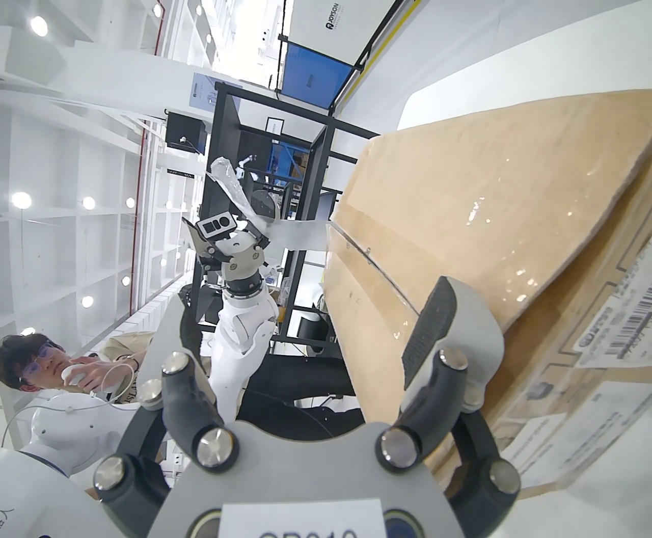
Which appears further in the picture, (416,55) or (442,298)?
(416,55)

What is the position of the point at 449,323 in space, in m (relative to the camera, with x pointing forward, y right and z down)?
(0.078, 0.042, 0.017)

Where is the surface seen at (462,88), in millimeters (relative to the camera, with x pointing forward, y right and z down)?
(394, 248, -313)

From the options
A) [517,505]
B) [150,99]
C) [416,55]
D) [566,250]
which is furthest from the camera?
[150,99]

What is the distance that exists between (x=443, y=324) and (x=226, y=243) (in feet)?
1.06

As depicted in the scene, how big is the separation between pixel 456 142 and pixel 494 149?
38mm

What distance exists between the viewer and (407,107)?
0.58 m

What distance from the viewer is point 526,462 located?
143 millimetres

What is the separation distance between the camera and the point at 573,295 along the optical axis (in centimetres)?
8.8

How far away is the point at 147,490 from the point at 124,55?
513.0 centimetres

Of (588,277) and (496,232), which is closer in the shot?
(588,277)

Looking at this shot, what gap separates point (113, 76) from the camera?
3219 millimetres

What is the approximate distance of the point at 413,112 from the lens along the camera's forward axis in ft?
1.82

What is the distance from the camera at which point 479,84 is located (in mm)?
355

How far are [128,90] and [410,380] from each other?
5.01m

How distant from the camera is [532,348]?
0.323 ft

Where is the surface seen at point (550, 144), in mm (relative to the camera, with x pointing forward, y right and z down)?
(93, 95, -52)

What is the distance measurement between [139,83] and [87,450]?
4.70 m

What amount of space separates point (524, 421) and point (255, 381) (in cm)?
83.7

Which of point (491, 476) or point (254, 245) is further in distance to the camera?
point (254, 245)

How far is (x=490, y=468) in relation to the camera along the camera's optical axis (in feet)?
0.21

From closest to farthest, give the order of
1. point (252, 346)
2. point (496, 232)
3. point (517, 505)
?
point (496, 232), point (517, 505), point (252, 346)

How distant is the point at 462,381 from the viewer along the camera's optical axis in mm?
69
